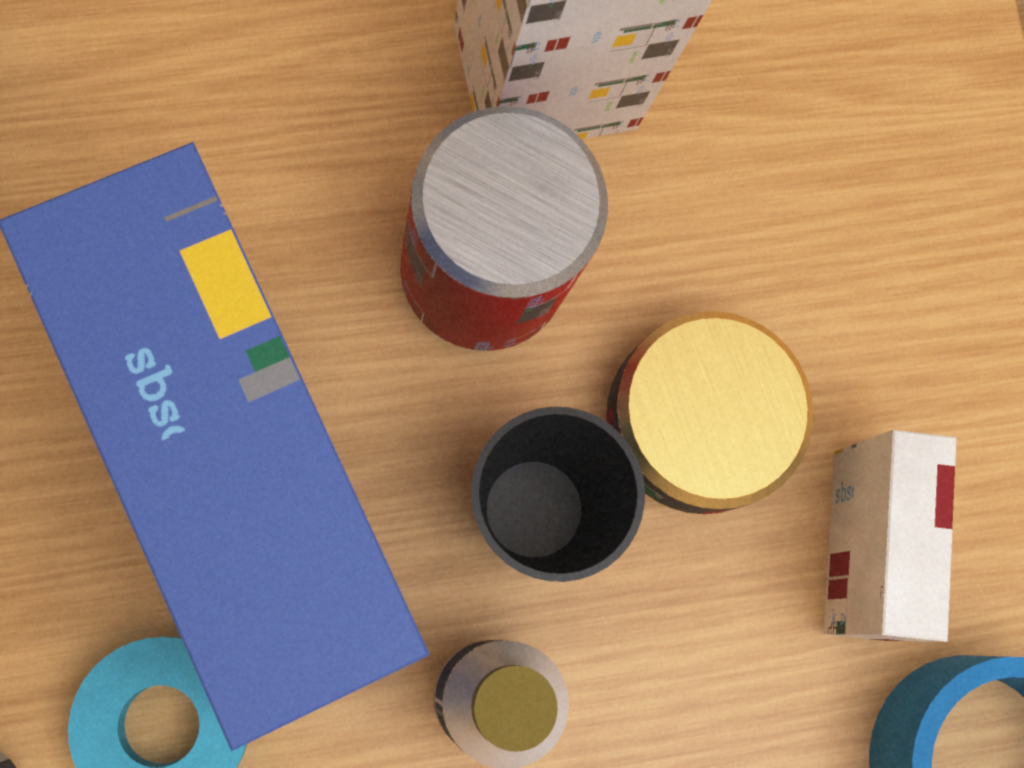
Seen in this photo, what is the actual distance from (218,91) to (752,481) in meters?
0.290

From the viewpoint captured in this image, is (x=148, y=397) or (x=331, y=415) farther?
(x=331, y=415)

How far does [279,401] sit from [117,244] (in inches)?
2.65

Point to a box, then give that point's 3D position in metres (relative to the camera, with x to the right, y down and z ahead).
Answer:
(213, 444), at (-0.087, 0.018, 0.418)

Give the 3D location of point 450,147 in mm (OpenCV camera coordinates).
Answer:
(-23, -88, 530)

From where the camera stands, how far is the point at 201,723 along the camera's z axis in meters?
0.573

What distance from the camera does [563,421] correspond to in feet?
1.844

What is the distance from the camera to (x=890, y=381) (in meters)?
0.651

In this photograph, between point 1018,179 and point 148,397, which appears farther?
point 1018,179

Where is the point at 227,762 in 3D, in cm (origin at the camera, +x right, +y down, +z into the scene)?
(-11.4, 15.1, 57.1)

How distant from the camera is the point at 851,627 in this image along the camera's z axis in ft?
1.946

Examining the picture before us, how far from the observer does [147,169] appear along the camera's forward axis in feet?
1.410

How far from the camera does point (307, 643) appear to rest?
16.20 inches

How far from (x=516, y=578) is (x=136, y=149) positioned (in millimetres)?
251

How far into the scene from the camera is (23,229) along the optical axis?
0.422 meters

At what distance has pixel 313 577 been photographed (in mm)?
415

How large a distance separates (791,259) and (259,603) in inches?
13.30

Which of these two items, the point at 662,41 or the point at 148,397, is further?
the point at 662,41
